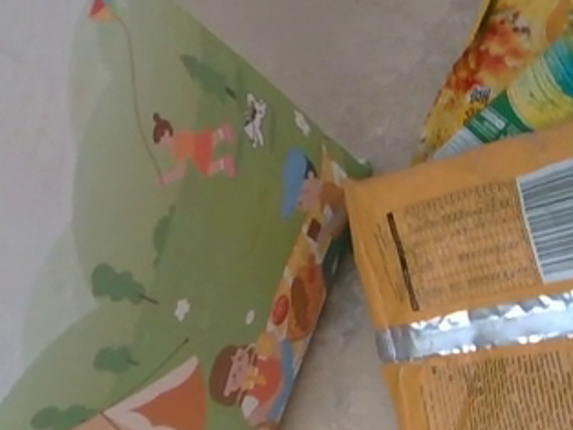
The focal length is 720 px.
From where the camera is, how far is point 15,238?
226 mm

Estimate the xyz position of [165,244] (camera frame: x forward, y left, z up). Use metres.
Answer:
(0.279, 0.047, -0.012)

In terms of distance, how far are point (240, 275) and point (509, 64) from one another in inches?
7.03

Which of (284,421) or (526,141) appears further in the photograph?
(284,421)

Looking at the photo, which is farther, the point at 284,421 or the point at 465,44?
the point at 465,44

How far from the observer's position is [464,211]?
0.312 metres

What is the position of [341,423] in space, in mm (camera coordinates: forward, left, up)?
(376, -28, -108)

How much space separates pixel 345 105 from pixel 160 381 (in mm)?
232

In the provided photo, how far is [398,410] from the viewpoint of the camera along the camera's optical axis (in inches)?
13.40

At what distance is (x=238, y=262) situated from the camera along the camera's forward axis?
319 millimetres

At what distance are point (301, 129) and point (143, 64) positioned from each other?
4.32 inches

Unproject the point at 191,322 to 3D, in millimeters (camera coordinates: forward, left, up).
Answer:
(301, 40, -46)

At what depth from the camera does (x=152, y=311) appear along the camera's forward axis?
28.1 centimetres

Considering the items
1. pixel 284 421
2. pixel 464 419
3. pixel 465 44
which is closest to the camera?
pixel 464 419

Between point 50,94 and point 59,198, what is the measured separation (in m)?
0.034

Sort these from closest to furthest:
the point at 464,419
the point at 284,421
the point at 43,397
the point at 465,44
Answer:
the point at 43,397, the point at 464,419, the point at 284,421, the point at 465,44

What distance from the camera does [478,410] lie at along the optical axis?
1.020 feet

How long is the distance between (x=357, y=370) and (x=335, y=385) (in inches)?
0.56

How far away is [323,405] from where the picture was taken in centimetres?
38.4

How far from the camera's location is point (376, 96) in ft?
1.482

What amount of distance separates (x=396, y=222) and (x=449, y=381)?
0.073 metres

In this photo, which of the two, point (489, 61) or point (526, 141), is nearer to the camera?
point (526, 141)

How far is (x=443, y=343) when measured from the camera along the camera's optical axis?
0.320 meters
